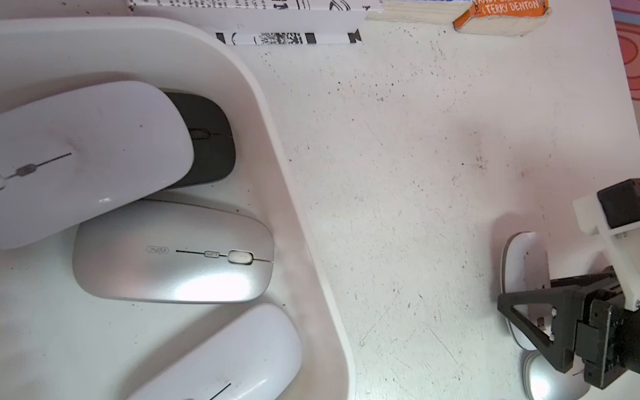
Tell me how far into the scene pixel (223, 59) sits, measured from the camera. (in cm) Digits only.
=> 20.9
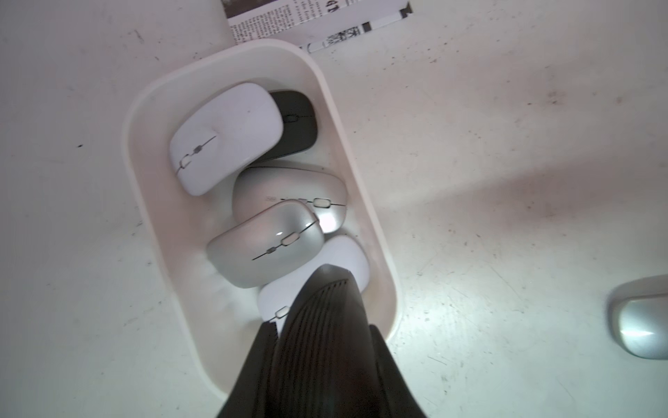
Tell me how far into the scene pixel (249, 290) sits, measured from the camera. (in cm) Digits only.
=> 23.6
